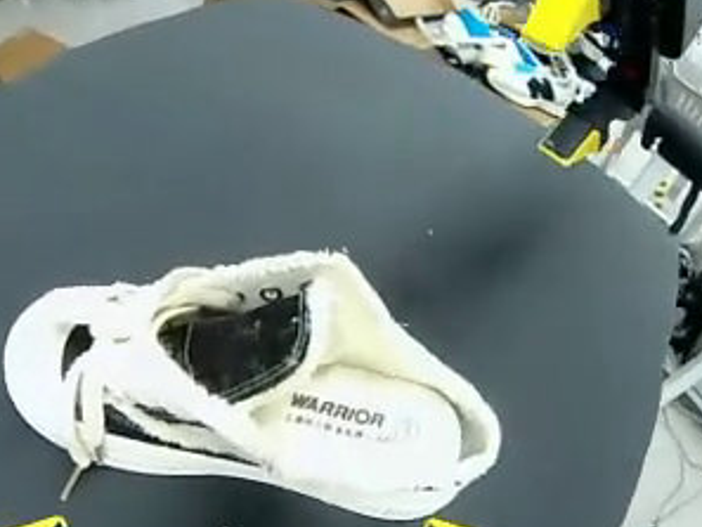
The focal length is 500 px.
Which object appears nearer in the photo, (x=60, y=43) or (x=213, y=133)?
(x=213, y=133)

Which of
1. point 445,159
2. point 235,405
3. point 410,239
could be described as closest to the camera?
point 235,405

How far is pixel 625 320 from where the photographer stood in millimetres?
410

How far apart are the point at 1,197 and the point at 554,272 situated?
46.0cm

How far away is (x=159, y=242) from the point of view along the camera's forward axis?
1.066 feet

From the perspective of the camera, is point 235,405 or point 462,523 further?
point 462,523

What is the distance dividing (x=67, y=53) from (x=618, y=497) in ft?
2.240

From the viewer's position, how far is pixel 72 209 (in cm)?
32.6

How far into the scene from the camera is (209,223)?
34.6cm

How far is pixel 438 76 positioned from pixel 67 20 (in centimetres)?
240.7

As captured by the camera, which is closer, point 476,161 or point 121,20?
point 476,161

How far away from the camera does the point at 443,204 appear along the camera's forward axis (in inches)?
16.93

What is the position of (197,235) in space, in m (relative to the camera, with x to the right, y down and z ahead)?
(-0.106, -0.021, 0.337)

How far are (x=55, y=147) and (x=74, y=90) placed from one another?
3.90 inches

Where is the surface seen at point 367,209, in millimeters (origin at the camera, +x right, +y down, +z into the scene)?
(14, -43, 397)

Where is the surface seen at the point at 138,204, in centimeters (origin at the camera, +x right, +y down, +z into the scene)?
(-15.3, -4.7, 34.3)

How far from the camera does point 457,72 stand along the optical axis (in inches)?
25.10

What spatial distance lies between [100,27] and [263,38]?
209.9 cm

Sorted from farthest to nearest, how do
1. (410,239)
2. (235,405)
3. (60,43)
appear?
(60,43)
(410,239)
(235,405)

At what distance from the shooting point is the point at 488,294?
0.374 m

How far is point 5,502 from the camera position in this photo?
0.191 m

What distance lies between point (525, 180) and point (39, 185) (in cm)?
45.3

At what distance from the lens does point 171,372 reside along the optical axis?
0.184 m
